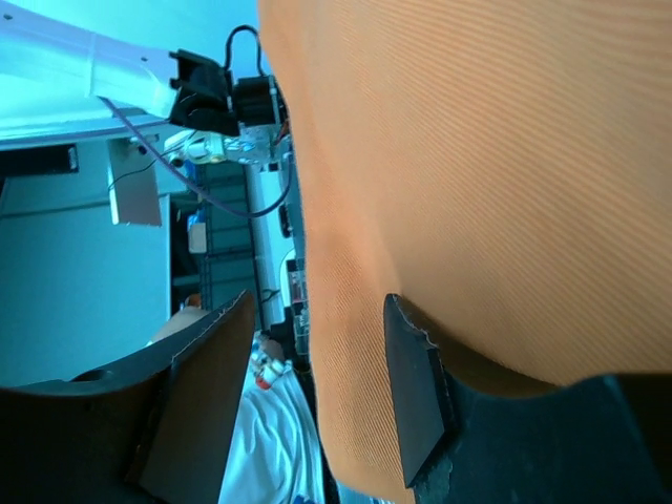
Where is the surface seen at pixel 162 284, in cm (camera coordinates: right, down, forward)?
(-115.2, 17.0, 271.1)

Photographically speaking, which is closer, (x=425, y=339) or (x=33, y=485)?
(x=33, y=485)

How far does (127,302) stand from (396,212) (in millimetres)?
2915

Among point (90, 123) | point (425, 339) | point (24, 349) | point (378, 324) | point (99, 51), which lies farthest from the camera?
point (24, 349)

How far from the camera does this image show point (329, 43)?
0.18 m

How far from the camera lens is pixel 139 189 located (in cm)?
110.7

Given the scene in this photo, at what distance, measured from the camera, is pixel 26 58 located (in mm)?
413

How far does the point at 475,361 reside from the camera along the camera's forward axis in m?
0.09

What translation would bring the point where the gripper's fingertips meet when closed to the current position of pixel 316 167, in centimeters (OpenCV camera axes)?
(-0.4, -6.2, 5.6)

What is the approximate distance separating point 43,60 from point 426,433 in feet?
1.71

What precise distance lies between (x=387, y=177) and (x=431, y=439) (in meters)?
0.09

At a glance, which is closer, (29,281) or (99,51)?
(99,51)

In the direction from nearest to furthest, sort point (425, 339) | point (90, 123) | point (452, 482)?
point (452, 482) < point (425, 339) < point (90, 123)

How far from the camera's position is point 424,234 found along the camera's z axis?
126 mm

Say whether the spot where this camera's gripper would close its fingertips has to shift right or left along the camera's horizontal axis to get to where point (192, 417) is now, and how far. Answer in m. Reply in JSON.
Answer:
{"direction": "left", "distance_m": 0.024}

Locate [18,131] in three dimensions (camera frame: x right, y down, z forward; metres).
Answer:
(-0.648, -0.258, 0.828)

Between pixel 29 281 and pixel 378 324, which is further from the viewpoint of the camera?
pixel 29 281

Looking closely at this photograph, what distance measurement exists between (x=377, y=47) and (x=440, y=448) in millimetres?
125

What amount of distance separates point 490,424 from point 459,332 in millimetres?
60

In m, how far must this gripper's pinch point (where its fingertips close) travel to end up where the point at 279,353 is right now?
1.06

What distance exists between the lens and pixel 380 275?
0.16m

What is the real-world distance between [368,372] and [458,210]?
0.08 meters

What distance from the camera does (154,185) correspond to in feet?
3.83

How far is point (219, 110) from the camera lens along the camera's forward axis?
0.51 m

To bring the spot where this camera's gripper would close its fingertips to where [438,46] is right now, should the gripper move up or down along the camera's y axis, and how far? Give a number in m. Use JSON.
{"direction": "up", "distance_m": 0.073}

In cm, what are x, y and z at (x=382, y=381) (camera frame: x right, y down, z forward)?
(1.7, 4.6, 15.3)

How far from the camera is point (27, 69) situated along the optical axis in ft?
1.39
